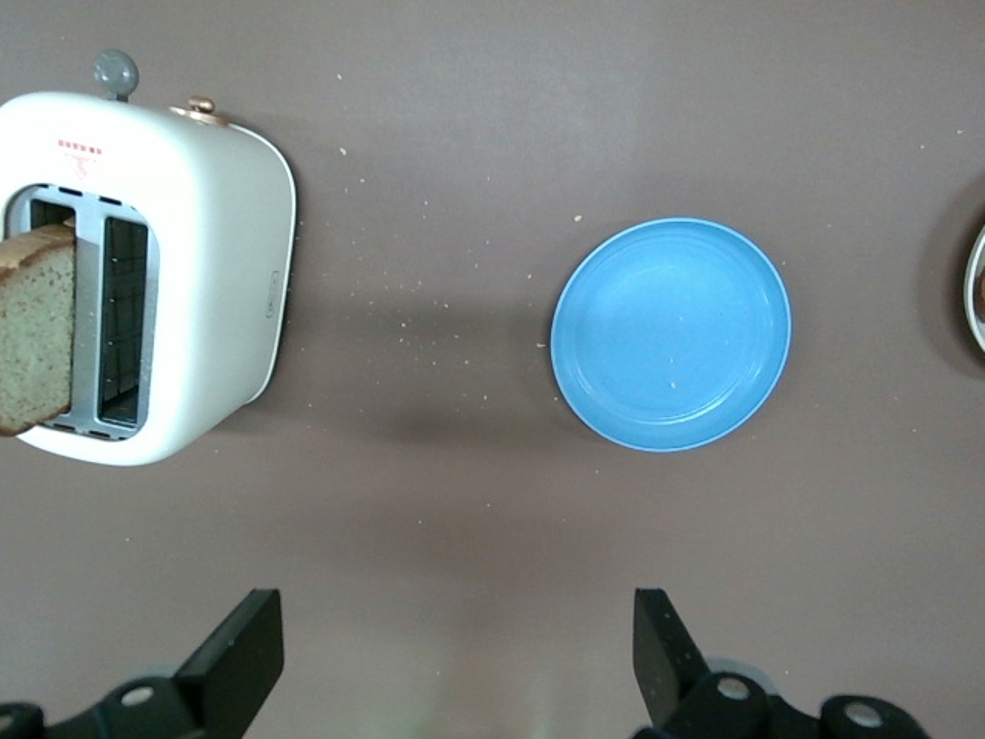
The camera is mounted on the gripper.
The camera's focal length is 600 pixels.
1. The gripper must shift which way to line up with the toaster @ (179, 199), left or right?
left
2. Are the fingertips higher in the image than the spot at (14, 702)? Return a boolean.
true
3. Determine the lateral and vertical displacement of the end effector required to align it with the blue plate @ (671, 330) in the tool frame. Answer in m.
right: 0.159 m, up: 0.071 m
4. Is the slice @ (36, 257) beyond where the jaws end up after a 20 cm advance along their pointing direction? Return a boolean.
false
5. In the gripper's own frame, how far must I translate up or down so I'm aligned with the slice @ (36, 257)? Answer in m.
up: 0.111 m
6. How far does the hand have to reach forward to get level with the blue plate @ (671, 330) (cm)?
about 35.3 cm
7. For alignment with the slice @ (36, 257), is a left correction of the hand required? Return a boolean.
true
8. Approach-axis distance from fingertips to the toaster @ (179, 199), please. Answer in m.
about 0.182 m
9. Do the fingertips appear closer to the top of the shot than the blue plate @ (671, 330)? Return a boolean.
false
